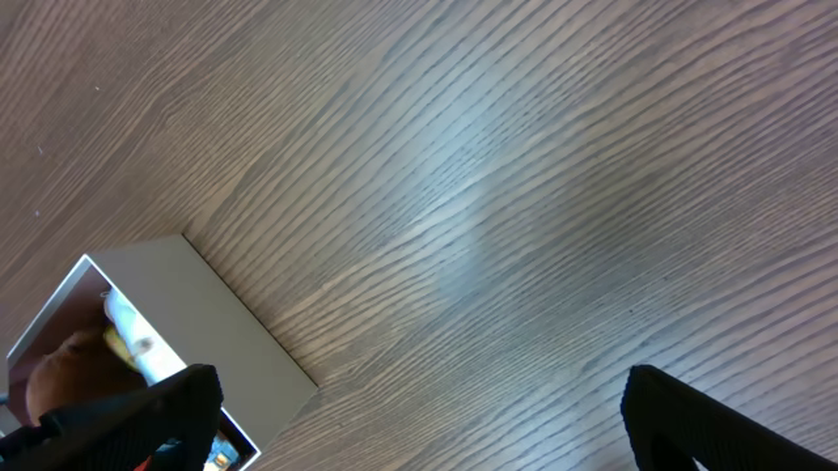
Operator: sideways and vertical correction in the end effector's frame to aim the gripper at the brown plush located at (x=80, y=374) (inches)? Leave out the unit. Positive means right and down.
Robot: -11.2, 7.2
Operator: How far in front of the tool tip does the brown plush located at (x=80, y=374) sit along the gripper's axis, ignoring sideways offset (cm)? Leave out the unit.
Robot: 19.9
